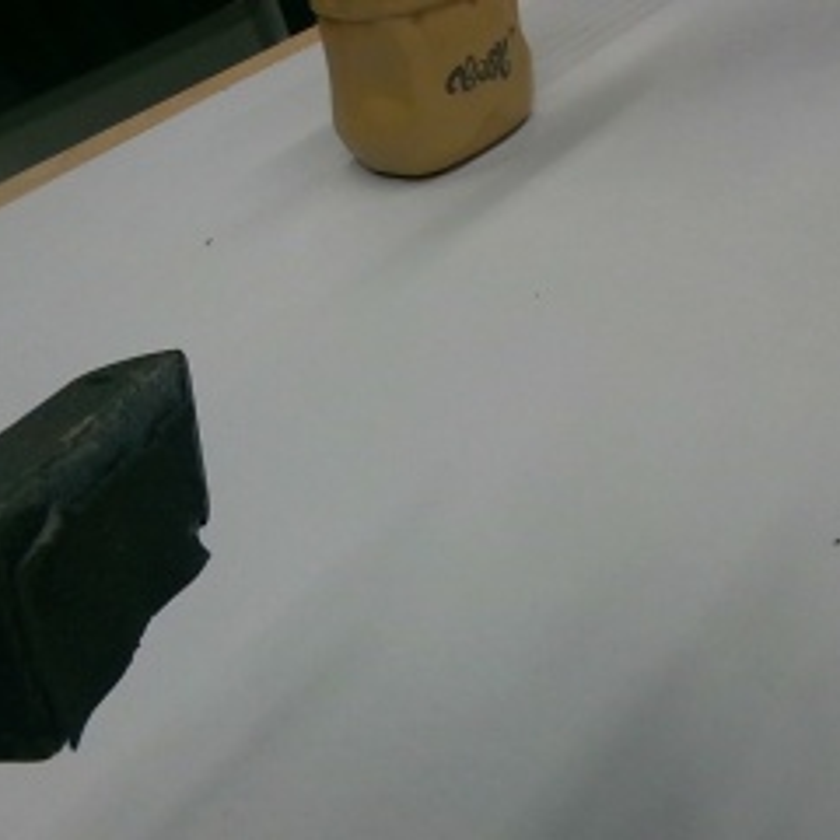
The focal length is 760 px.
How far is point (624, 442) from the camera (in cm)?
18.4
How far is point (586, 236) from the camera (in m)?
0.25
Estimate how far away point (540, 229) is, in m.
0.26
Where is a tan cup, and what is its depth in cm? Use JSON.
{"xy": [428, 57], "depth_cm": 27.1}
